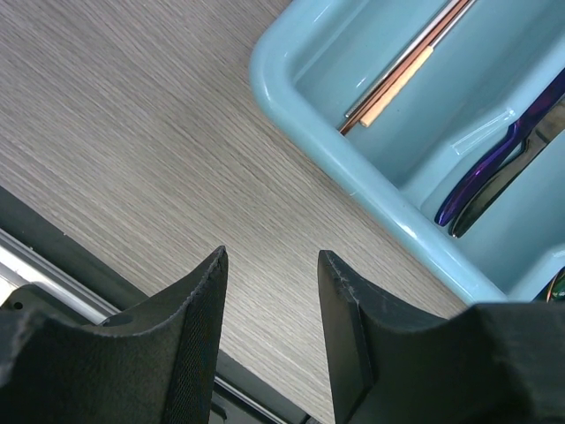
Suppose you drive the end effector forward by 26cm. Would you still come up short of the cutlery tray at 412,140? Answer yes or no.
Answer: No
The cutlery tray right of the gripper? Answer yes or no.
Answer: Yes
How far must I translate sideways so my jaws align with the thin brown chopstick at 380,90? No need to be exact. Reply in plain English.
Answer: Approximately 8cm right.
